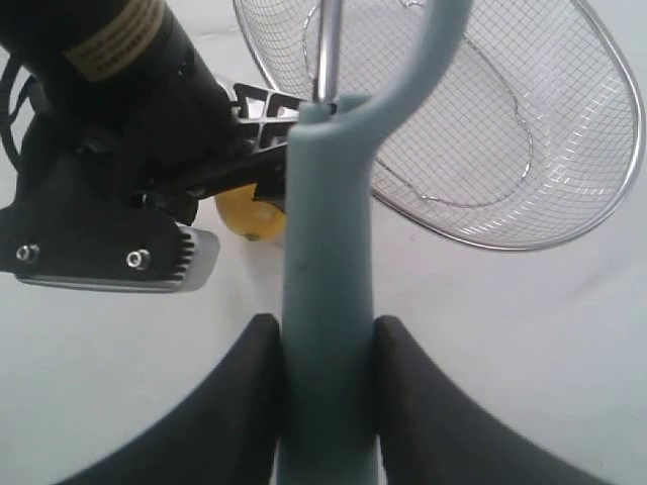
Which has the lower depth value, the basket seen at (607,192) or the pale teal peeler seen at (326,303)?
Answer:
The pale teal peeler is the nearer one.
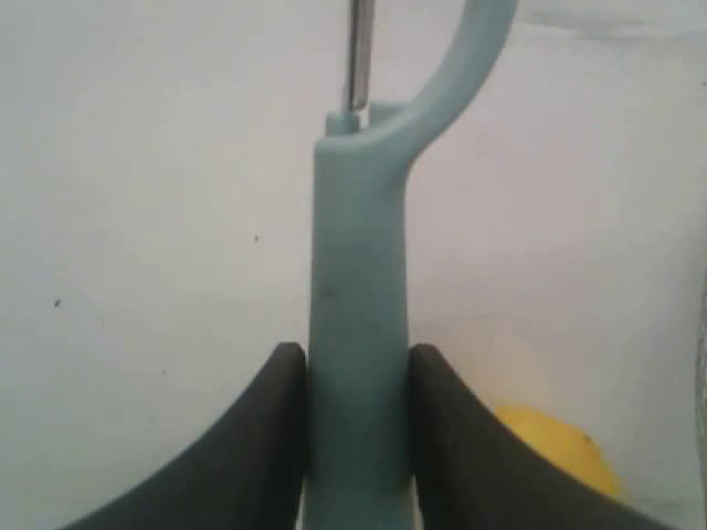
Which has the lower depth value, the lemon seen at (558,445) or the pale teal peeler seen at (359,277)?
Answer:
The pale teal peeler is the nearer one.
